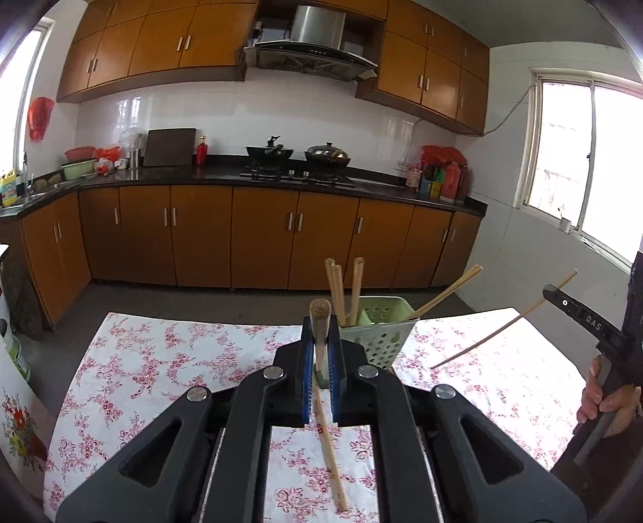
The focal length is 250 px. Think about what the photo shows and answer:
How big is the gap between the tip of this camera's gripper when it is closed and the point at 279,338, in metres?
0.347

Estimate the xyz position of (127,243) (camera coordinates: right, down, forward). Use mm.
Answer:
(-1232, -118, 1221)

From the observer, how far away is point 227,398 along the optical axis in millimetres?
72

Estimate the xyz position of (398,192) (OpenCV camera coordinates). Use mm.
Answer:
(567, -512, 1719)

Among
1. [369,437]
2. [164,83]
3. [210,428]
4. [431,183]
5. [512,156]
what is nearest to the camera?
[210,428]

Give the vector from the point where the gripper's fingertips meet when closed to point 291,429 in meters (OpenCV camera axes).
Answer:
(-0.041, 0.200, 0.157)

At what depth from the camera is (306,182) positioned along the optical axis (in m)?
1.413

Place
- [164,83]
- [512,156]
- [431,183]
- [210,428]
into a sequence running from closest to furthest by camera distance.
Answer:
[210,428]
[164,83]
[512,156]
[431,183]

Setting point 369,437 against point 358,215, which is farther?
point 358,215

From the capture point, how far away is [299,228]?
1.473 metres

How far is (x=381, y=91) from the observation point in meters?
1.365

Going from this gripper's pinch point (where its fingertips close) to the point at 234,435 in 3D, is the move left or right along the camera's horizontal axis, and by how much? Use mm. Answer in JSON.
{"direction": "left", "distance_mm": 22}

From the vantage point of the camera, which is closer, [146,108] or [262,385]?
[262,385]

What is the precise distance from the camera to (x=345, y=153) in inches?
60.64

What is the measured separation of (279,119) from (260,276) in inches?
46.12

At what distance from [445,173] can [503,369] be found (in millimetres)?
1797

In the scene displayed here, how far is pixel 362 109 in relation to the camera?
5.657 ft

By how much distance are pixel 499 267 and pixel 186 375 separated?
2076 millimetres

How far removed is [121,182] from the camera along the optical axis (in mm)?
1062

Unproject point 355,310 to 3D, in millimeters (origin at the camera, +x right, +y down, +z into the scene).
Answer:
(39, 56, 277)

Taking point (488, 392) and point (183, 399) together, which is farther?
point (488, 392)

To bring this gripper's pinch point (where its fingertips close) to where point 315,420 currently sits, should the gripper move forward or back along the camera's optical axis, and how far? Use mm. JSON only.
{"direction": "forward", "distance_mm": 178}

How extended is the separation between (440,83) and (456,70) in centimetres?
26.2

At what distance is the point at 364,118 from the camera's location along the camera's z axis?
1.766 meters

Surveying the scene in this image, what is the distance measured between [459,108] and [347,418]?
223.4 centimetres

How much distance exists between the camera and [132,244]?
123.8 centimetres

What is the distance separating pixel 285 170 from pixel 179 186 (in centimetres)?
69.8
